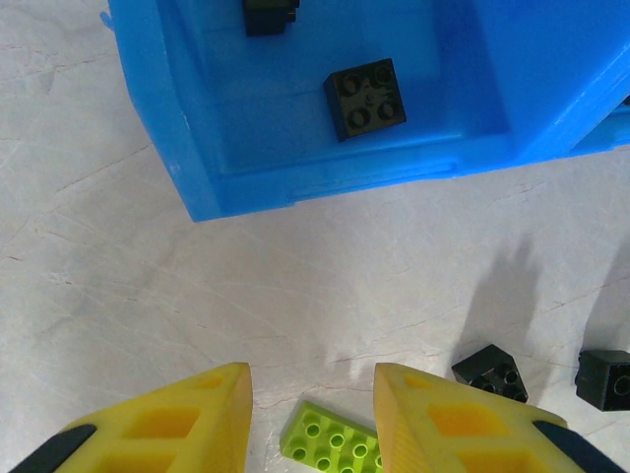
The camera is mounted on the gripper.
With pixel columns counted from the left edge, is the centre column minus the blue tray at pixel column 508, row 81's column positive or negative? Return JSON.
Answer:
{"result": "negative"}
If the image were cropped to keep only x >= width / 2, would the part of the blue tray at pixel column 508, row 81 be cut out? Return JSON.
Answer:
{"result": "no"}
